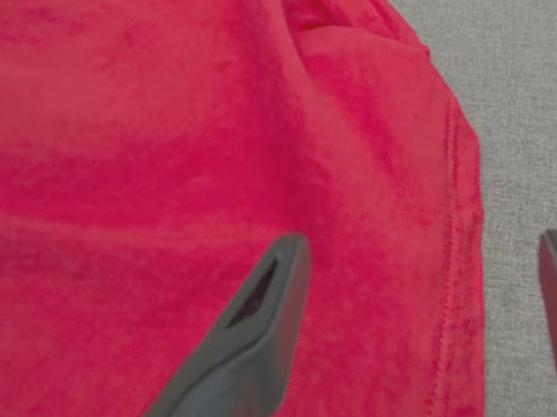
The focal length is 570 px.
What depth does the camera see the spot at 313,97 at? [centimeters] 21.7 centimeters
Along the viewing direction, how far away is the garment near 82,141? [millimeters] 244 millimeters
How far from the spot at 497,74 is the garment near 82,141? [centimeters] 17.7 centimeters
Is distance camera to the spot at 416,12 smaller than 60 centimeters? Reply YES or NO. YES
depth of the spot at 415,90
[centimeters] 21.5 centimeters
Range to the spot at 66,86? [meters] 0.263 meters
